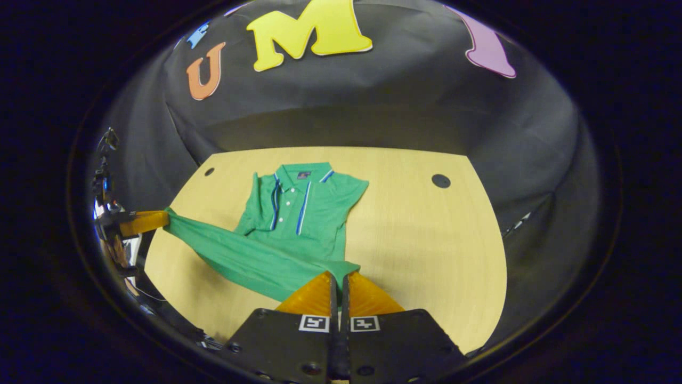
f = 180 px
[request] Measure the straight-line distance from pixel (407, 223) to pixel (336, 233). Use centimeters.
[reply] approx. 14.8cm
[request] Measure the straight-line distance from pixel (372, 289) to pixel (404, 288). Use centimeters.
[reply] approx. 19.4cm
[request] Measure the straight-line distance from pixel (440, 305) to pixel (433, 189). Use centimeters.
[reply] approx. 30.6cm
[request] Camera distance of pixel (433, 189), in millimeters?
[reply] approx. 386mm
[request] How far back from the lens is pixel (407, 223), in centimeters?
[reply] approx. 33.1cm
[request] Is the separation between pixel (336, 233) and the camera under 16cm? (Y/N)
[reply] N
